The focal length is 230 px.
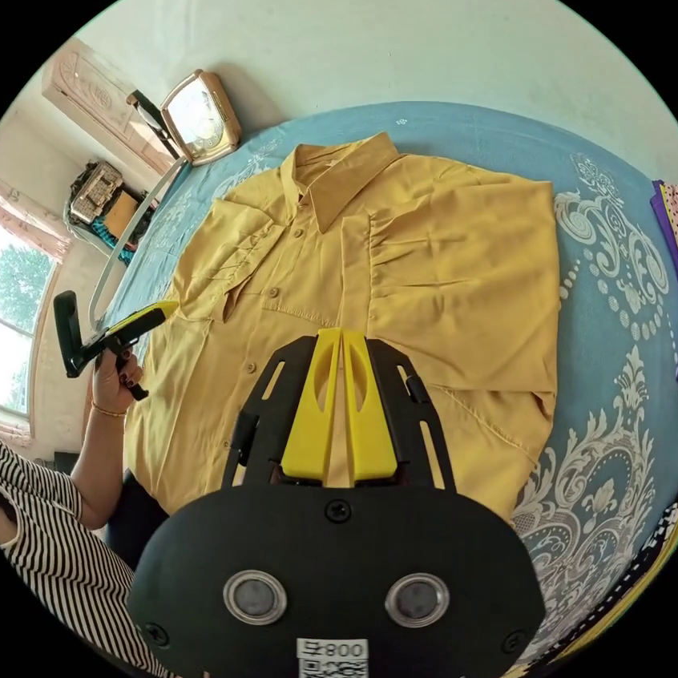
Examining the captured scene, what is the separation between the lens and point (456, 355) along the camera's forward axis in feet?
0.606

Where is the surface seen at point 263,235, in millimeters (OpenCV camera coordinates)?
(-126, -171, 339)

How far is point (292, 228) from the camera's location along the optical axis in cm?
32.1

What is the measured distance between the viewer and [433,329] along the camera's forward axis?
19.9 cm

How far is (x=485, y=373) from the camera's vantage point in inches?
6.72

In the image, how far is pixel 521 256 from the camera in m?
0.176

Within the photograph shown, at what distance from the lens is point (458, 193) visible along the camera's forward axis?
0.218m

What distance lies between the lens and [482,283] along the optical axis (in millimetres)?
188

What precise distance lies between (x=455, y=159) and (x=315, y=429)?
0.400 metres

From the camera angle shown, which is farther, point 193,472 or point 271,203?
point 271,203

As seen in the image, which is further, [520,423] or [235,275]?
[235,275]

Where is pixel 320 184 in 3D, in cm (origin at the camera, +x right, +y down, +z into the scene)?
(-2.6, -21.3, 26.9)

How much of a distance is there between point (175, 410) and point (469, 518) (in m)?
0.420

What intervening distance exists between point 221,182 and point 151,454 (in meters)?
0.708

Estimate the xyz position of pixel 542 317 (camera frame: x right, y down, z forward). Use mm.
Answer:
(189, -20, 156)

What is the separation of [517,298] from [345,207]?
0.250 meters

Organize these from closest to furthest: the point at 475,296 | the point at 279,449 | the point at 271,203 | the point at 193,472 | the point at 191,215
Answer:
the point at 279,449 → the point at 475,296 → the point at 193,472 → the point at 271,203 → the point at 191,215

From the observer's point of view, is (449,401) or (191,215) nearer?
(449,401)

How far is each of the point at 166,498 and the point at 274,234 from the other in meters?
0.501

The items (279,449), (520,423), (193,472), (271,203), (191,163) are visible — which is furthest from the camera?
(191,163)

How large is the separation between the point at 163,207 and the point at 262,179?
72.2cm

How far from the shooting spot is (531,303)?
164 millimetres

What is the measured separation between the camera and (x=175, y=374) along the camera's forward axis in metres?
0.335
